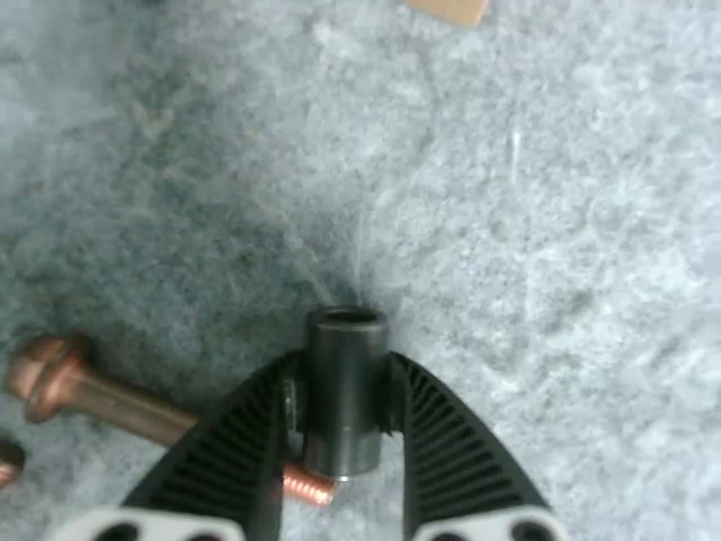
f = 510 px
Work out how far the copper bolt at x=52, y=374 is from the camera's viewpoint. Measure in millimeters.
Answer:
106 mm
